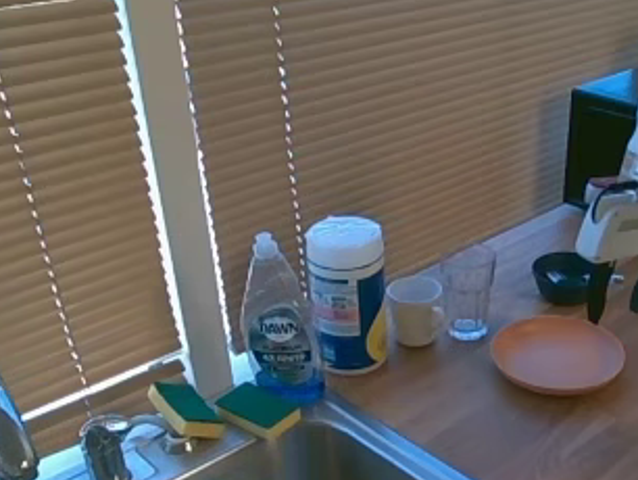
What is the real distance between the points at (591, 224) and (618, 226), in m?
0.035
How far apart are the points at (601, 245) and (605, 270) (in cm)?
5.3
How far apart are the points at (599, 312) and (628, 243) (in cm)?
9.9
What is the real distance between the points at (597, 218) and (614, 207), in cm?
2.3
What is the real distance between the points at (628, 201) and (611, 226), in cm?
3.6
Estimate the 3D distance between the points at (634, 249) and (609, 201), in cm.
8.8
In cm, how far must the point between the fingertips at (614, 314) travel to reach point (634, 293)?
4.6
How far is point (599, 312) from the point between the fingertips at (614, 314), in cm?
5.2
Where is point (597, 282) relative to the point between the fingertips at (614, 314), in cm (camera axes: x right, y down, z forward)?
-3.6, -3.9, -6.1
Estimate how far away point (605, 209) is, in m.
0.975
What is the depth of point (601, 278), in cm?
104.2
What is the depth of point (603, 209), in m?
0.977
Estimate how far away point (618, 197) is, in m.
0.988
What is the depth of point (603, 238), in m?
0.986
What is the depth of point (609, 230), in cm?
98.6
